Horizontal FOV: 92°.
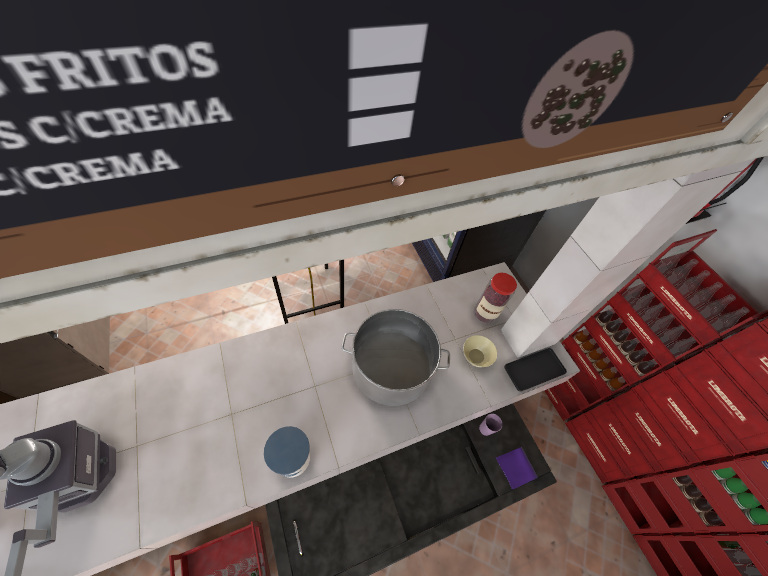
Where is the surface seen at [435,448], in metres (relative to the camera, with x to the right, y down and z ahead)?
(0.244, 0.762, 1.751)

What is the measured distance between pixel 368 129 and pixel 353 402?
50.03 inches

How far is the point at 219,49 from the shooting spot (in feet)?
0.95

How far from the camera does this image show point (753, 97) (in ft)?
2.19

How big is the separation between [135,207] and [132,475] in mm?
1330

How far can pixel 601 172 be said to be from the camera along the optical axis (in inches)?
26.50

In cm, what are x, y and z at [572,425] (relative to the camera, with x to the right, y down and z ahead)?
(128.8, 94.0, 252.1)

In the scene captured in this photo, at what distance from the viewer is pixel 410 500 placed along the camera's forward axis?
1.62 meters

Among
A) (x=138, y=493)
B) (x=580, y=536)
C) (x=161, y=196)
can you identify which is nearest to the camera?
(x=161, y=196)

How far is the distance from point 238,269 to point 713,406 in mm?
2049

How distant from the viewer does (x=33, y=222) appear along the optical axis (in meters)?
0.35

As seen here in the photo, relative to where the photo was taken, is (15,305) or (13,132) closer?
(13,132)

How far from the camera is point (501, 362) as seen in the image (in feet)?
5.42

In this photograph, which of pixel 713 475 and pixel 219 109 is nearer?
pixel 219 109

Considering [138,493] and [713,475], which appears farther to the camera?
[713,475]

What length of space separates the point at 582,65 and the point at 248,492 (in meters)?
1.48

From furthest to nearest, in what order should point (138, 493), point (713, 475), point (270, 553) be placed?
point (270, 553), point (713, 475), point (138, 493)

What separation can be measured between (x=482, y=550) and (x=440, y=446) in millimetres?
905

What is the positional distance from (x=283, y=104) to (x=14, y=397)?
10.451ft

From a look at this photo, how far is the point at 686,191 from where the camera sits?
890 millimetres

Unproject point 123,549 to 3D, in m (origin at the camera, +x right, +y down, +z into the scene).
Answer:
(-0.827, 0.831, 1.172)

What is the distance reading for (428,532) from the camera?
153.0cm

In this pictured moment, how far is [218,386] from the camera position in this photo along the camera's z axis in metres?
1.48
